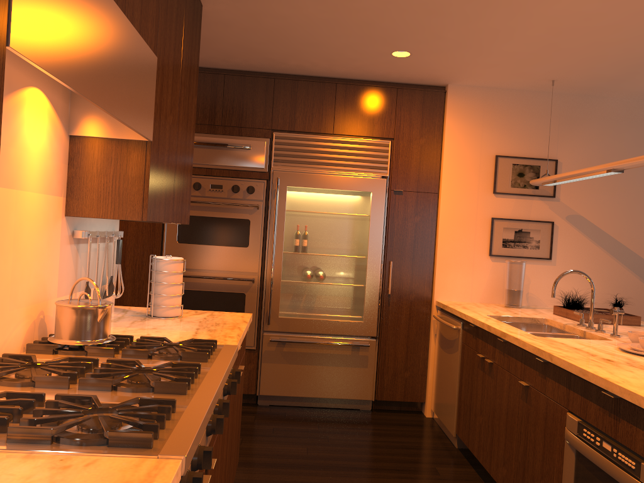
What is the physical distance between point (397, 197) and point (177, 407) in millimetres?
3200

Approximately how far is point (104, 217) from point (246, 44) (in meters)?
2.03

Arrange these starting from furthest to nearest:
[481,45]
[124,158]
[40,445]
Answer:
[481,45] → [124,158] → [40,445]

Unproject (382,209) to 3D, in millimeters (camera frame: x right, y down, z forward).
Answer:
(470, -251, 4315)

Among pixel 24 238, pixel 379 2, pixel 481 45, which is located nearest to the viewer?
pixel 24 238

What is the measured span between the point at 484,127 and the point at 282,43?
5.67 feet

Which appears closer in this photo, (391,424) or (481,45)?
(481,45)

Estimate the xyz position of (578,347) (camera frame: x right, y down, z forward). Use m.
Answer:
(1.20, 0.50, 2.61)

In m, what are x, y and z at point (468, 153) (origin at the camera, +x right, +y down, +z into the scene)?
(1.14, -0.68, 4.33)

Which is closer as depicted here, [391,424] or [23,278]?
[23,278]

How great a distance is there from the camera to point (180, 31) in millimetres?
2487

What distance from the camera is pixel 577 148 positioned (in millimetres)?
4376

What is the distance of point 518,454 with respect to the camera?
2730 millimetres

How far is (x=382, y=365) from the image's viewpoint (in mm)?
4357

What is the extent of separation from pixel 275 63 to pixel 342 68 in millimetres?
487

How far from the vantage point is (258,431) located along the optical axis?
380 centimetres

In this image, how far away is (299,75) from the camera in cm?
433

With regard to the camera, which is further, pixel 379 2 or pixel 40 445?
pixel 379 2

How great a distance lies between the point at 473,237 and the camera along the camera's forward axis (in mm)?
4342

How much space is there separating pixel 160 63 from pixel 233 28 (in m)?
1.38

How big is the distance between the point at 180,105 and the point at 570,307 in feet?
9.35

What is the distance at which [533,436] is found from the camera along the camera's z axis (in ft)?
8.47

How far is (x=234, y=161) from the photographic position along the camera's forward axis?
4253 millimetres
